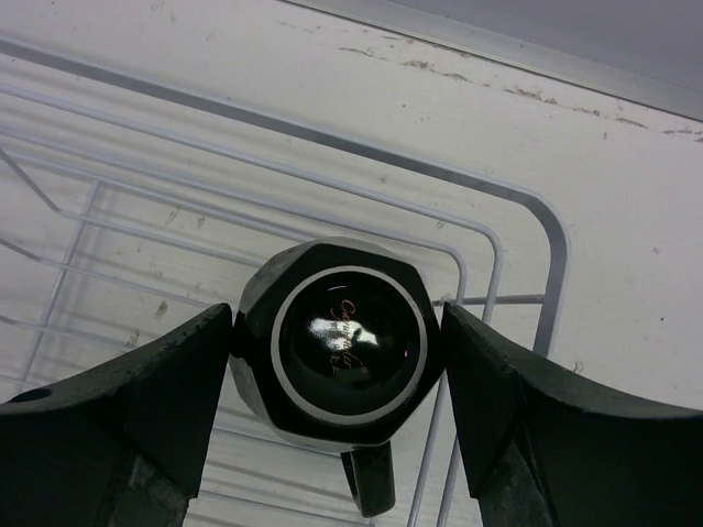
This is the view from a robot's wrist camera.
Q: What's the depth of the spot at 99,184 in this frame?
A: It's about 9.8 inches away.
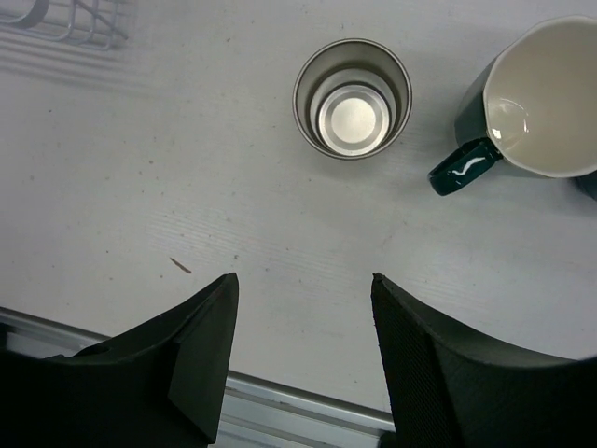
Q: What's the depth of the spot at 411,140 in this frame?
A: It's about 12.2 inches away.
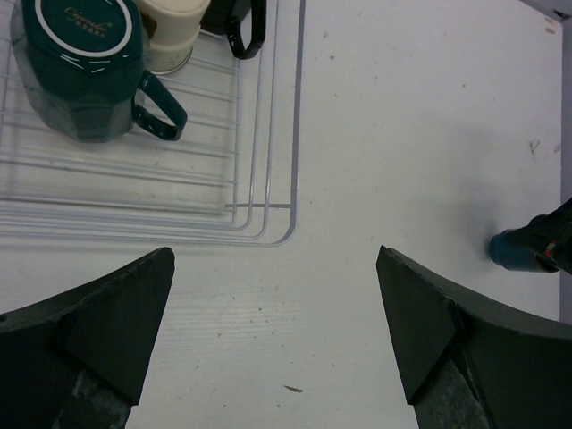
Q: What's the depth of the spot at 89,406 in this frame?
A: It's about 3.6 inches away.
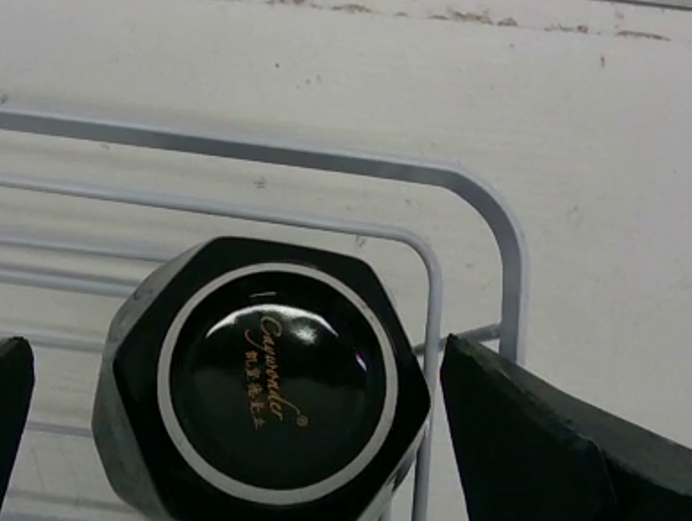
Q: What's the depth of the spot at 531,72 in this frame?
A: It's about 11.7 inches away.
